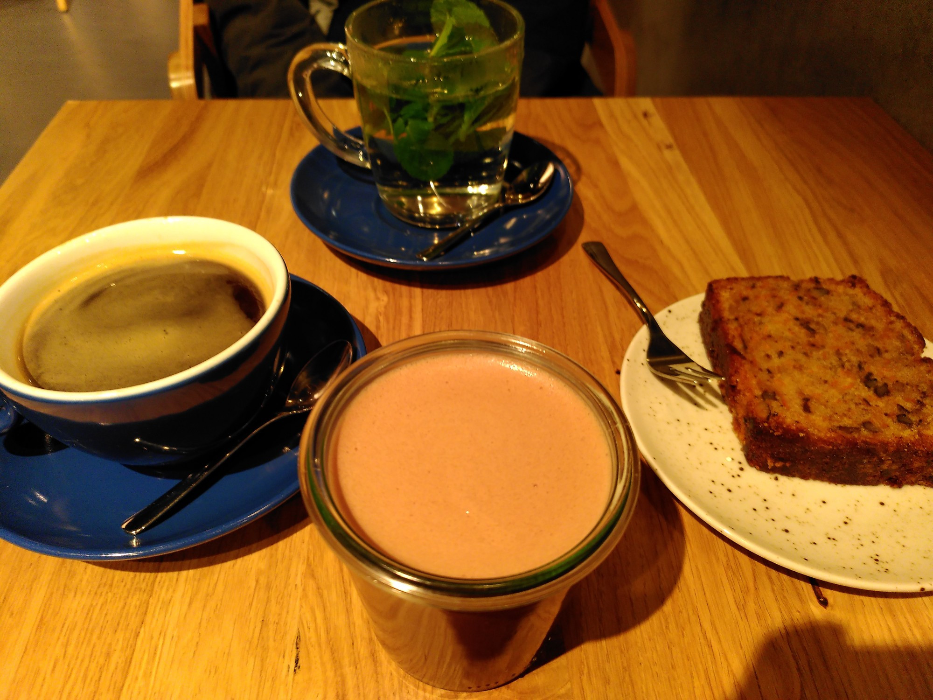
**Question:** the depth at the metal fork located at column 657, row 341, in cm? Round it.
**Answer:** 34cm.

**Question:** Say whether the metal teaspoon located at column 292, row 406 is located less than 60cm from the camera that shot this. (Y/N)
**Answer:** Y.

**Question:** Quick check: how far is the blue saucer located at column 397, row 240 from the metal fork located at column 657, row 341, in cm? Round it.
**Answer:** They're about 15cm apart.

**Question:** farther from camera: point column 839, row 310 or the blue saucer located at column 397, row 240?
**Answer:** The farther one is the blue saucer located at column 397, row 240.

